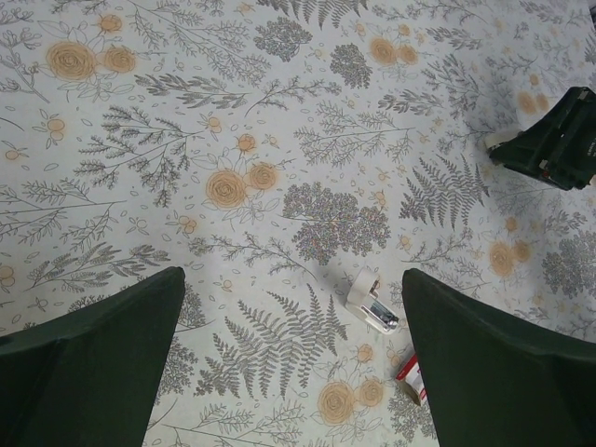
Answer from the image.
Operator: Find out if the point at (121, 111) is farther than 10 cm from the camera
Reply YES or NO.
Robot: YES
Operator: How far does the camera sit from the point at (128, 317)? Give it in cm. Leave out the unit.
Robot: 10
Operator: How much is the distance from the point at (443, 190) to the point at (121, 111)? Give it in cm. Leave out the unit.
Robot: 38
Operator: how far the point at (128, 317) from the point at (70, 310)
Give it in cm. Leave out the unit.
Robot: 24
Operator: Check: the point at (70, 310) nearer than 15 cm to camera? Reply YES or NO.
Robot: NO
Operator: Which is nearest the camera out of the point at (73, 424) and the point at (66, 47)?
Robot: point at (73, 424)
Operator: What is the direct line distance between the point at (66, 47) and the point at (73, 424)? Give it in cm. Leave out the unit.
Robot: 37
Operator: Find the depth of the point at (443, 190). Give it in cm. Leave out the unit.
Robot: 46
